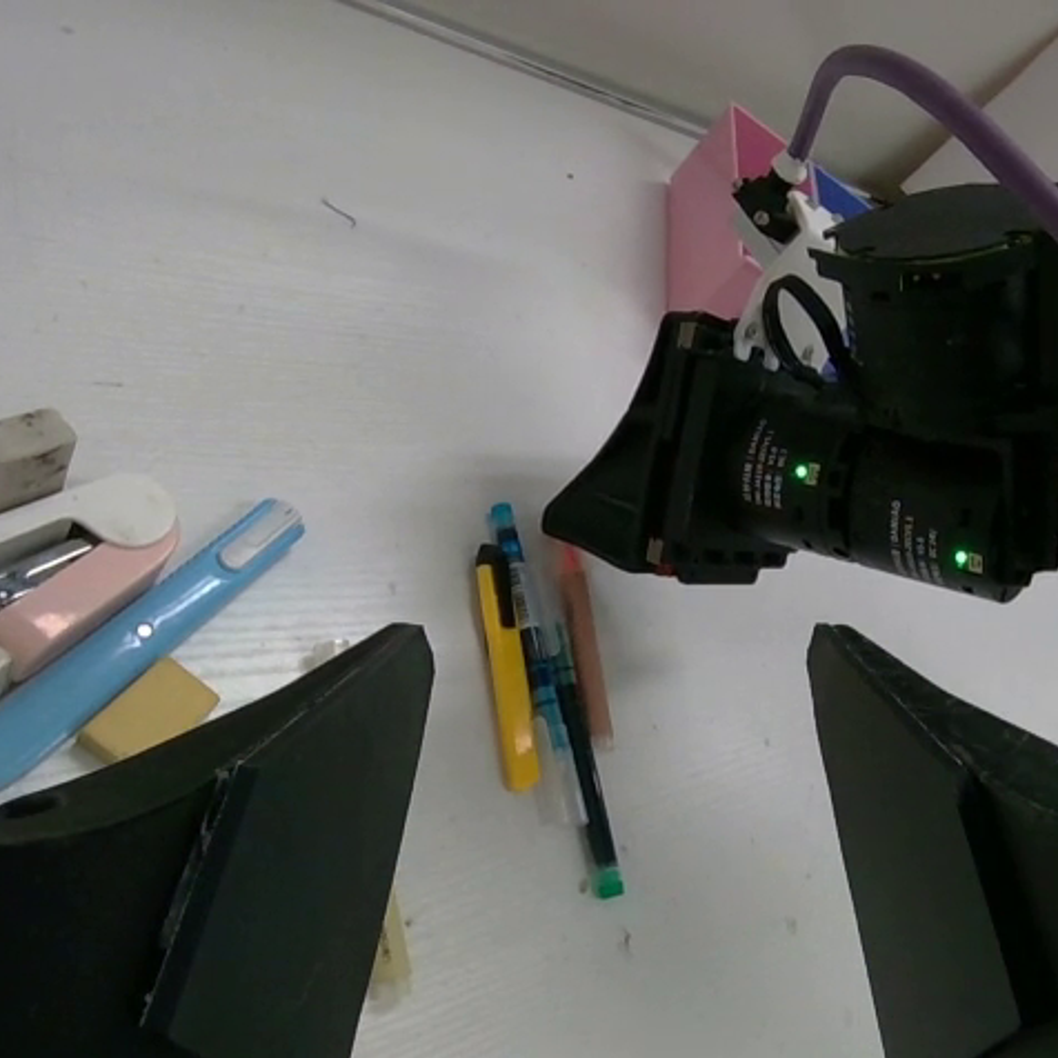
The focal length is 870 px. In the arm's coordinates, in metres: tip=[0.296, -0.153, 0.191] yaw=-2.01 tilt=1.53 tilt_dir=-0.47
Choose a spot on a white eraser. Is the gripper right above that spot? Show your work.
White eraser: at (21, 458)
Going straight down, the gripper lands at: (294, 879)
Offset right in the picture ≈ -0.109 m
Offset up in the picture ≈ 0.080 m
Picture right, in the arm's axes = (cos(yaw), sin(yaw)) = (cos(-2.01), sin(-2.01)) = (-0.425, -0.905)
Picture up, in the arm's axes = (-sin(yaw), cos(yaw)) = (0.905, -0.425)
Move = offset right · picture right + offset up · picture up = -0.109 · (-0.425, -0.905) + 0.080 · (0.905, -0.425) = (0.119, 0.065) m
Goal = tip + move = (0.296, -0.153) + (0.119, 0.065) = (0.415, -0.088) m
Length of the move = √(0.119² + 0.065²) = 0.136 m
Lined up (within 0.02 m)? 0.136 ≥ 0.02, so no
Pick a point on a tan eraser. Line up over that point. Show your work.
Tan eraser: at (145, 710)
Going straight down, the gripper lands at: (294, 879)
Offset right in the picture ≈ -0.057 m
Offset up in the picture ≈ 0.039 m
Picture right, in the arm's axes = (cos(yaw), sin(yaw)) = (cos(-2.01), sin(-2.01)) = (-0.425, -0.905)
Picture up, in the arm's axes = (-sin(yaw), cos(yaw)) = (0.905, -0.425)
Move = offset right · picture right + offset up · picture up = -0.057 · (-0.425, -0.905) + 0.039 · (0.905, -0.425) = (0.060, 0.035) m
Goal = tip + move = (0.296, -0.153) + (0.060, 0.035) = (0.356, -0.118) m
Length of the move = √(0.060² + 0.035²) = 0.069 m
Lined up before the move (within 0.02 m)? 0.069 ≥ 0.02, so no
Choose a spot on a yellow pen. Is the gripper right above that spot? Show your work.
Yellow pen: at (503, 681)
Going straight down, the gripper lands at: (294, 879)
Offset right in the picture ≈ 0.060 m
Offset up in the picture ≈ 0.082 m
Picture right, in the arm's axes = (cos(yaw), sin(yaw)) = (cos(-2.01), sin(-2.01)) = (-0.425, -0.905)
Picture up, in the arm's axes = (-sin(yaw), cos(yaw)) = (0.905, -0.425)
Move = offset right · picture right + offset up · picture up = 0.060 · (-0.425, -0.905) + 0.082 · (0.905, -0.425) = (0.049, -0.089) m
Goal = tip + move = (0.296, -0.153) + (0.049, -0.089) = (0.345, -0.242) m
Length of the move = √(0.049² + (-0.089)²) = 0.102 m
Lined up (within 0.02 m)? 0.102 ≥ 0.02, so no
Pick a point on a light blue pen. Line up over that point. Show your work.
Light blue pen: at (130, 652)
Going straight down, the gripper lands at: (294, 879)
Offset right in the picture ≈ -0.067 m
Offset up in the picture ≈ 0.055 m
Picture right, in the arm's axes = (cos(yaw), sin(yaw)) = (cos(-2.01), sin(-2.01)) = (-0.425, -0.905)
Picture up, in the arm's axes = (-sin(yaw), cos(yaw)) = (0.905, -0.425)
Move = offset right · picture right + offset up · picture up = -0.067 · (-0.425, -0.905) + 0.055 · (0.905, -0.425) = (0.078, 0.037) m
Goal = tip + move = (0.296, -0.153) + (0.078, 0.037) = (0.374, -0.116) m
Length of the move = √(0.078² + 0.037²) = 0.086 m
Lined up before the move (within 0.02 m)? 0.086 ≥ 0.02, so no
